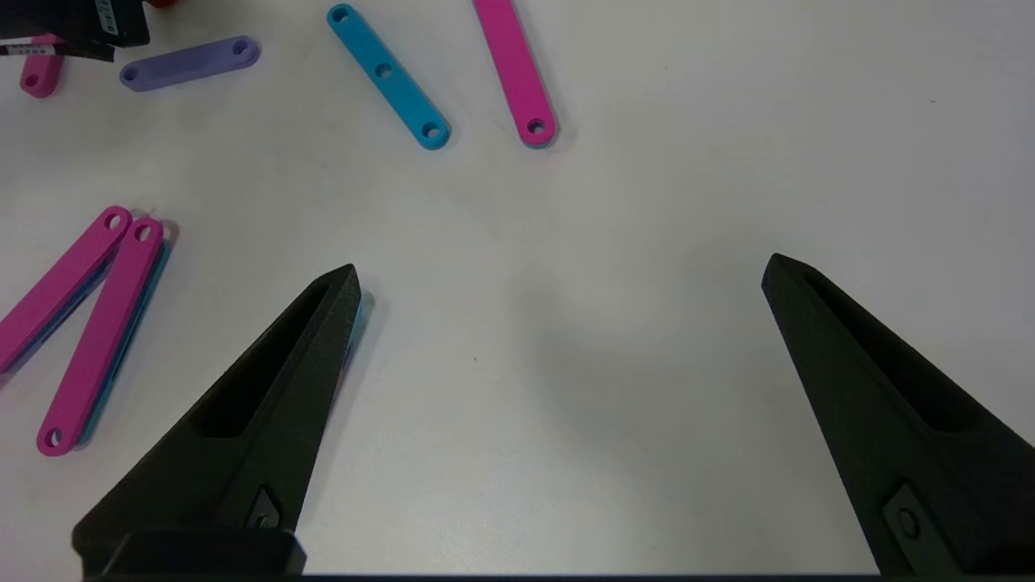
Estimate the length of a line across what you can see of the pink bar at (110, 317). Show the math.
Real size ~ 12.9 cm
Endpoints: (50, 455), (153, 219)
Apparent size = sqrt((153 - 50)**2 + (455 - 219)**2) = 257 px
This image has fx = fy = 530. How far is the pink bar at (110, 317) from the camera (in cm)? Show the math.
Distance = focal length * real size / apparent size = 530 * 12.9 / 257 = 26.6 cm
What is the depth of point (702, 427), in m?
0.238
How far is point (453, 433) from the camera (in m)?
0.250
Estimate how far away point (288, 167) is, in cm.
29.9
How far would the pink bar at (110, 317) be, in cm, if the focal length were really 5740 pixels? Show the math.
Distance = focal length * real size / apparent size = 5740 * 12.9 / 257 = 288.1 cm
